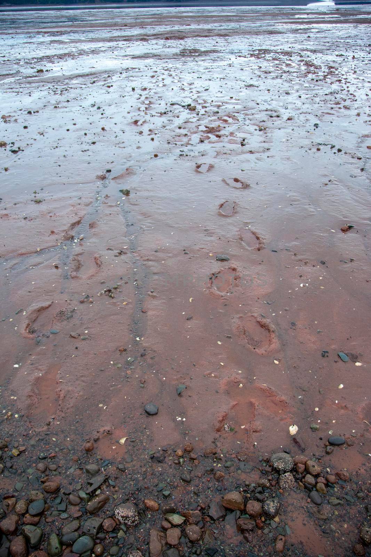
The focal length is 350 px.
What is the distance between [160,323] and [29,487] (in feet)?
6.03

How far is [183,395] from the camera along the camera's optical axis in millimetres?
3062

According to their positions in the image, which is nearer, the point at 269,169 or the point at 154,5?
the point at 269,169

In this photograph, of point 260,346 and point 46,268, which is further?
point 46,268

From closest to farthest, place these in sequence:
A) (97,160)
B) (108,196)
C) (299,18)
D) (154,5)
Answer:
(108,196) < (97,160) < (299,18) < (154,5)

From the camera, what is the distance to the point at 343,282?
426 cm

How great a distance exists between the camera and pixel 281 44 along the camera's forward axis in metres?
20.3

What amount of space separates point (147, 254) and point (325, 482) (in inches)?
128

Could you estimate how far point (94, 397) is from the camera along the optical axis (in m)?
3.07

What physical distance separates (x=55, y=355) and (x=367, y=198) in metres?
5.48

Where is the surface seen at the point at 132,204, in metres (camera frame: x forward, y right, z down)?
(5.83, -0.89, -1.24)

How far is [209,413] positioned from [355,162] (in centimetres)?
639

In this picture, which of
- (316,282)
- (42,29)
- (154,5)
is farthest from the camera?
(154,5)

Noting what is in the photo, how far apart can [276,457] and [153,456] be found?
918 mm

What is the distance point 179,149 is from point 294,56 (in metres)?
13.5

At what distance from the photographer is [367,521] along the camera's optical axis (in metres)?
2.25

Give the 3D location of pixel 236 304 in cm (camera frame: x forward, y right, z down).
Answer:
(396, 58, 30)

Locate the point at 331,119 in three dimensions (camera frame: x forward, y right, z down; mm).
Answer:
(9180, 3857, -4211)

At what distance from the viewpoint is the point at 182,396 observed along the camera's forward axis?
3.05 meters

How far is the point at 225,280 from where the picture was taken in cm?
429

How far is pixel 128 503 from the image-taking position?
2.33 meters

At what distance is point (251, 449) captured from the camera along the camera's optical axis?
2674 mm
